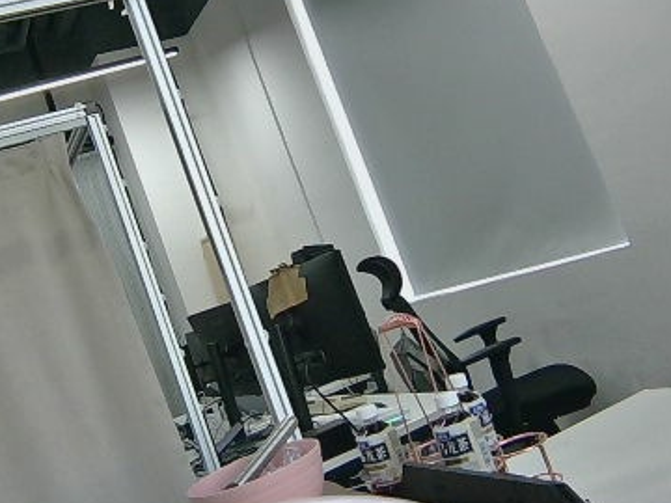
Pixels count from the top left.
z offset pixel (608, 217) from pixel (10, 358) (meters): 1.5
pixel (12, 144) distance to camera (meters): 2.0
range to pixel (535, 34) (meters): 3.4
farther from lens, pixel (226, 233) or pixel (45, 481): pixel (45, 481)
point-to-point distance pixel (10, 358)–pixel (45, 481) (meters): 0.3
